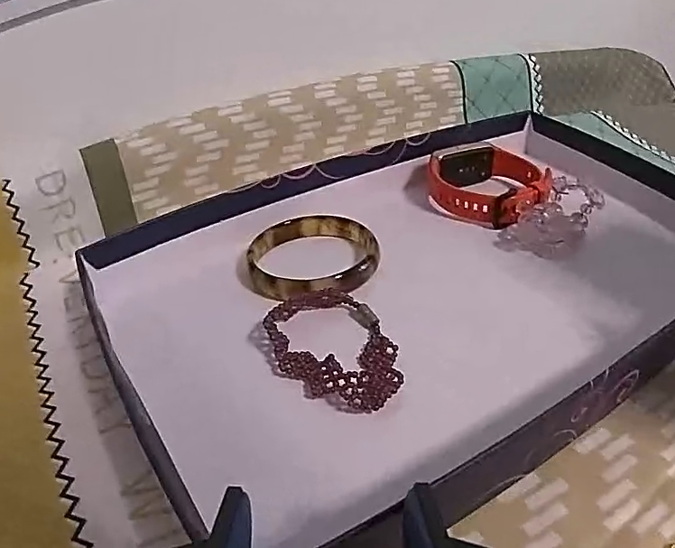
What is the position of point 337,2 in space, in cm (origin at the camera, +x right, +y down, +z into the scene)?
(0.1, -20.1, 37.3)

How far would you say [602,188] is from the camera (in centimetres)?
31.9

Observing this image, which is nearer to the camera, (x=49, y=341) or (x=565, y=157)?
(x=49, y=341)

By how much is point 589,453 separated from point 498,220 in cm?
14.1

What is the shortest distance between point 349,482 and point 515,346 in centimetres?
8.9

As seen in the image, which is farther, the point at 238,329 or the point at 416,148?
the point at 416,148

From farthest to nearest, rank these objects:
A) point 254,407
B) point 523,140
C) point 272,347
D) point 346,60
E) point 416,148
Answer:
point 346,60, point 523,140, point 416,148, point 272,347, point 254,407

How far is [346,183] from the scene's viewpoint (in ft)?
0.988

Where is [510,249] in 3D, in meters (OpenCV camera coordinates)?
(0.085, -0.014, 0.263)

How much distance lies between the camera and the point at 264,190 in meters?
0.280

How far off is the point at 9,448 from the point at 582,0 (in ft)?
1.994

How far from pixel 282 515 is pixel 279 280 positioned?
0.108 metres

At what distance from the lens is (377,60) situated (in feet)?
1.349

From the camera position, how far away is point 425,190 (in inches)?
12.16

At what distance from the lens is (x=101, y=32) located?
300 mm

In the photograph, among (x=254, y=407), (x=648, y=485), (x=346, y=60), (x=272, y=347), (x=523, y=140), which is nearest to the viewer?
(x=648, y=485)

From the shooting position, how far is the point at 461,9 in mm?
428

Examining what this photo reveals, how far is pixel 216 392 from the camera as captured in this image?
0.196 m

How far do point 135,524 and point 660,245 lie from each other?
0.283 metres

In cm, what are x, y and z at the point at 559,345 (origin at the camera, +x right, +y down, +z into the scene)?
(8.8, 2.6, 20.7)

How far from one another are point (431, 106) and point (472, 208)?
0.176 metres

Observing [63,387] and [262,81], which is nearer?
[63,387]

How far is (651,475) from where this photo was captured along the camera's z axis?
0.154m
